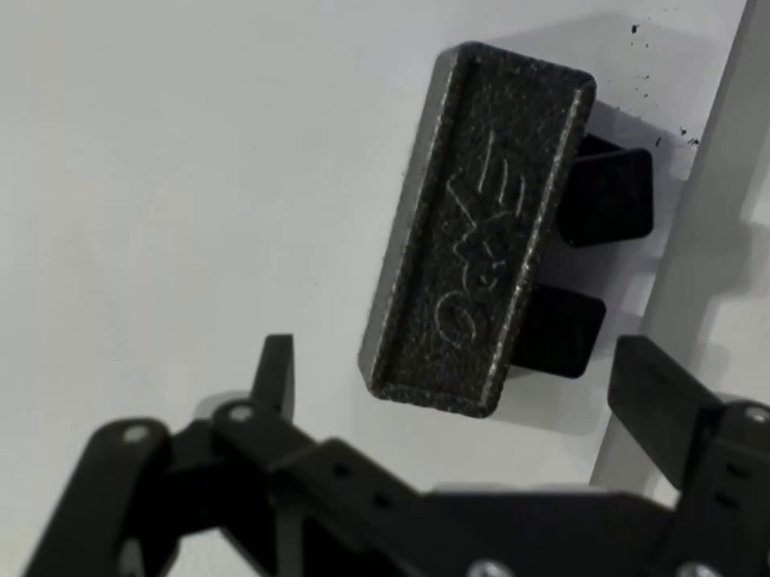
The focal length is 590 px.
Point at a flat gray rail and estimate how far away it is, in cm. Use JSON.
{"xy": [720, 177], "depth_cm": 26.3}
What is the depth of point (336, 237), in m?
0.229
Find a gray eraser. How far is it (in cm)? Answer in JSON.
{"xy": [480, 233], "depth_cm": 20.4}
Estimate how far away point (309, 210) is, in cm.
22.6
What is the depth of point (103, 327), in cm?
23.1
